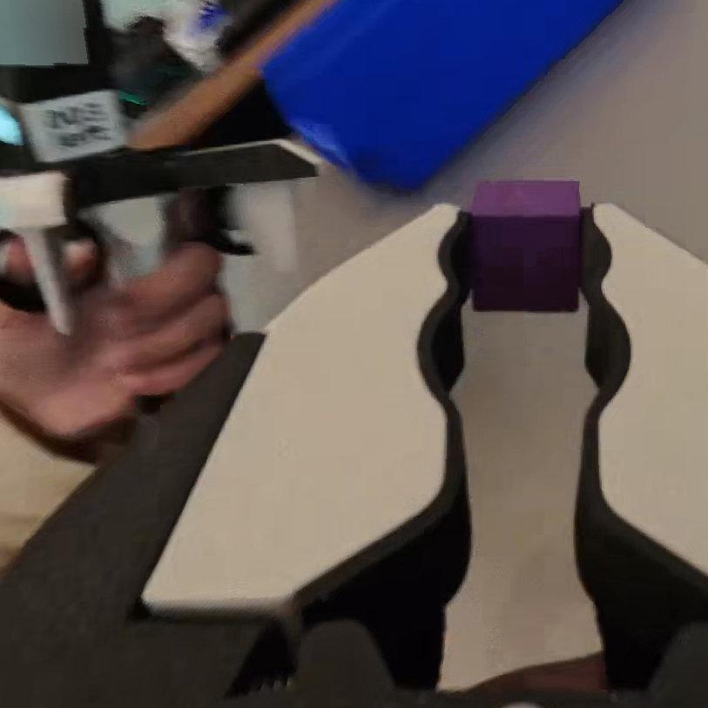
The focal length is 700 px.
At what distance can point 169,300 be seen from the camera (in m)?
0.35

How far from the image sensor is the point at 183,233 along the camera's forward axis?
361mm

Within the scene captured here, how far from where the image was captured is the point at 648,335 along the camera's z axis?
0.286 feet

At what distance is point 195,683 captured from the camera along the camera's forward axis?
2.58 inches

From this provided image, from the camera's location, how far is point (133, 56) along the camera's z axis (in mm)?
904

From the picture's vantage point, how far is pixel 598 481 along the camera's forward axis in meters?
0.07

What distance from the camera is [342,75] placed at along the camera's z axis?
414 mm

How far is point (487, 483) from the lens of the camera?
24.8cm

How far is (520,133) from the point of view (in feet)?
1.37
